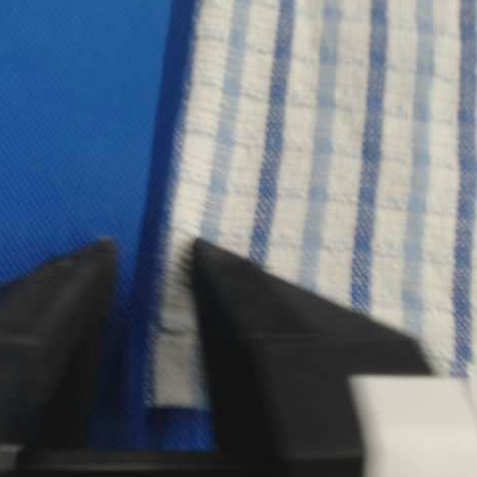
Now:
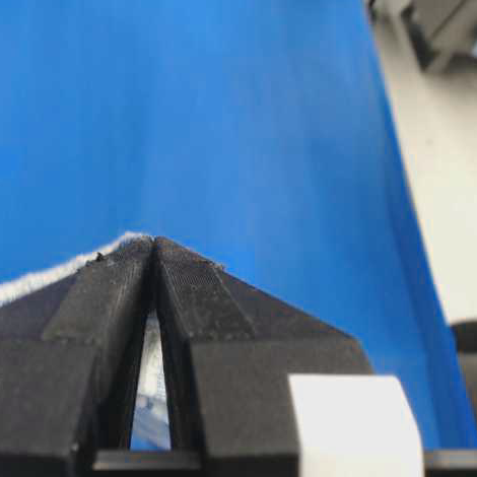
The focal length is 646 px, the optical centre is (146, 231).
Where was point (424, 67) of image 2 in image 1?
out of view
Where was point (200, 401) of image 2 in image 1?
on the gripper
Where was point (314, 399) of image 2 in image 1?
on the gripper
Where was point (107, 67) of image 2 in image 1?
out of view
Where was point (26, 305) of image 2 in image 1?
on the gripper
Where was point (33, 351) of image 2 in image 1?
on the gripper
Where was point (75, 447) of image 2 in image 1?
on the gripper
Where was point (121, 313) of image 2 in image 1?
on the gripper
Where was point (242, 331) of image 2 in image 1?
on the gripper
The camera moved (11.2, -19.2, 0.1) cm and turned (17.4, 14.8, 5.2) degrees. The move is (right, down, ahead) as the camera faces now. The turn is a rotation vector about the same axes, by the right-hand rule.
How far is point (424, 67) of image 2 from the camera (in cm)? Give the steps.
Same point in image 1: out of view, so can't triangulate
Depth by eye ≈ 175.3 cm
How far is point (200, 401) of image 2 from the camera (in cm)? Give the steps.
Same point in image 1: it moves with the camera, so can't triangulate
Depth by eye ≈ 7.9 cm
